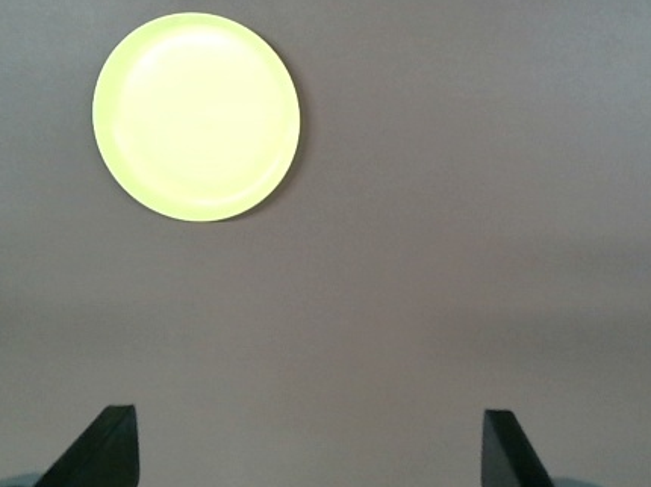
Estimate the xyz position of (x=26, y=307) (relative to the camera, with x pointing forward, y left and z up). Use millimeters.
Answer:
(588, 291, -62)

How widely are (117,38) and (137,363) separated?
1.022 feet

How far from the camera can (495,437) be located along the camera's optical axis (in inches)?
5.22

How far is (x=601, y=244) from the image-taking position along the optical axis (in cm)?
54.6

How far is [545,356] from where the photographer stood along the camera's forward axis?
57.3cm

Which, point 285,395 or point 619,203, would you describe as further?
point 285,395

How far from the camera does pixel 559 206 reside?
0.540 metres

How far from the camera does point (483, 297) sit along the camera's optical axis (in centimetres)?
56.3

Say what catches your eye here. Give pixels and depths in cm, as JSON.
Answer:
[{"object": "yellow plate", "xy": [197, 118], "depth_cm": 53.4}]

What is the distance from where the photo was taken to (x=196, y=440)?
2.006ft

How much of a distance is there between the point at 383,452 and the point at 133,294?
0.296 meters

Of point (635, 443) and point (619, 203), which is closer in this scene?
point (619, 203)

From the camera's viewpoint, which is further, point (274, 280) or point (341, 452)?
point (341, 452)

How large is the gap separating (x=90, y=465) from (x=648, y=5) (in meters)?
0.563

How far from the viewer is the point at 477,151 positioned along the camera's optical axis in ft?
1.748

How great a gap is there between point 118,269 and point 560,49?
46.2cm

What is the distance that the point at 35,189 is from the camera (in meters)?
0.561

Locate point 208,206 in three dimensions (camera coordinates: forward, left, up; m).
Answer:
(0.547, 0.108, 0.035)
